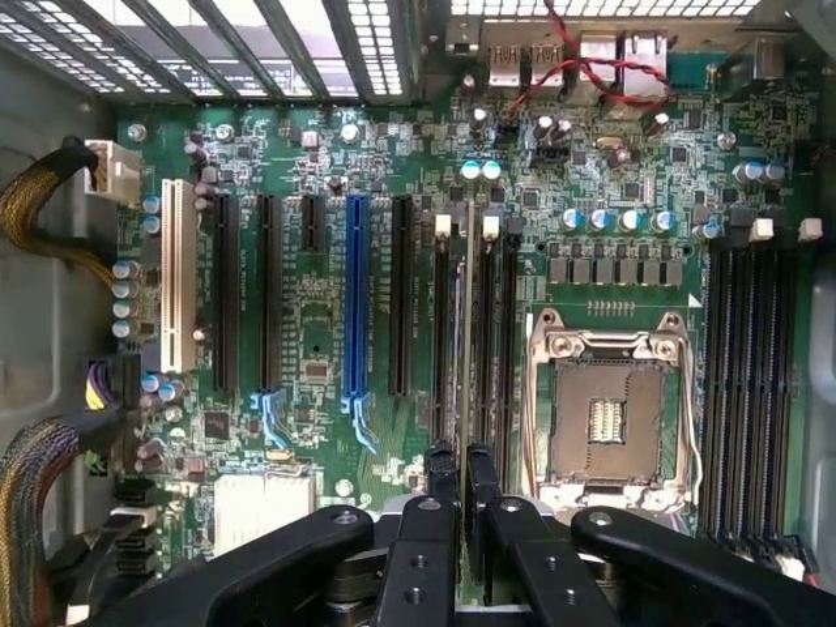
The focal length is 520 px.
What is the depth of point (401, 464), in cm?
24.1
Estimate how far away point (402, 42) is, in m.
0.177
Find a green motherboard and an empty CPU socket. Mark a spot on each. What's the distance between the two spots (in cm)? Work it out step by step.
Green motherboard: at (315, 340), depth ≈ 24.1 cm
Empty CPU socket: at (608, 418), depth ≈ 23.6 cm
Offset in the image plane ≈ 14.0 cm
Depth offset = 24.1 - 23.6 = 0.5 cm
Distance = √(offset in the image plane² + depth offset²) = √(14.0² + 0.5²) = 14.0 cm
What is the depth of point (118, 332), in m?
0.235
